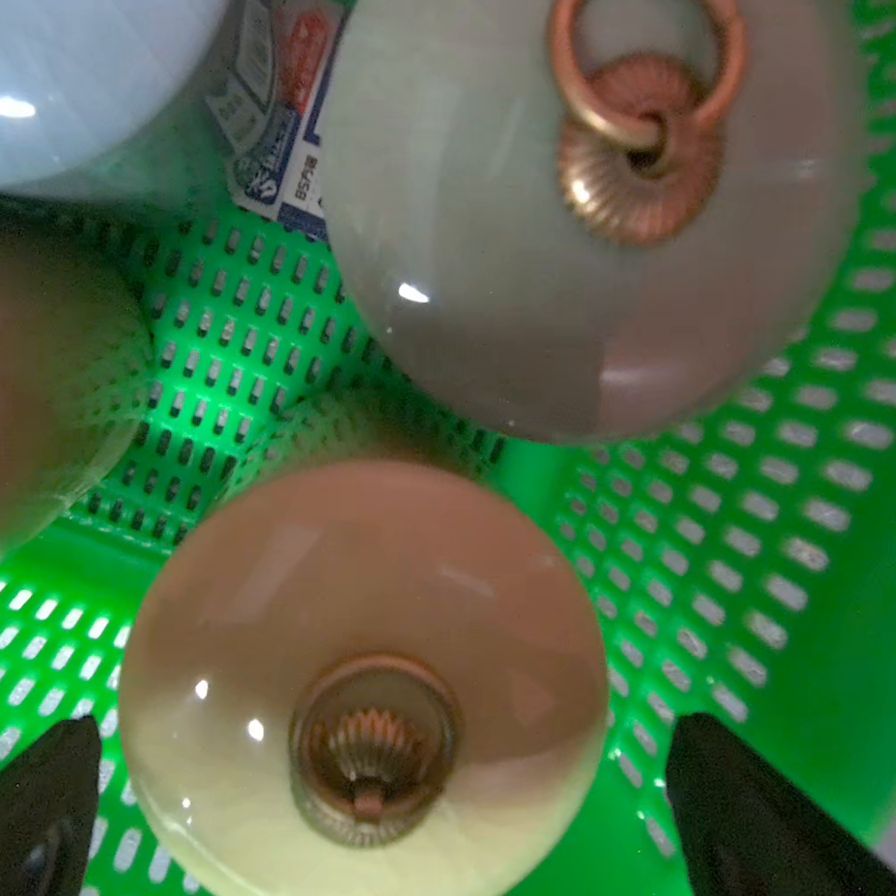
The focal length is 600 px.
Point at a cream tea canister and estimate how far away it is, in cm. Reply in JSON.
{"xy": [364, 695], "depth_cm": 8.3}
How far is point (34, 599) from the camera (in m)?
0.16
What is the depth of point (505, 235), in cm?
8.0
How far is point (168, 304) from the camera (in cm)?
17.0
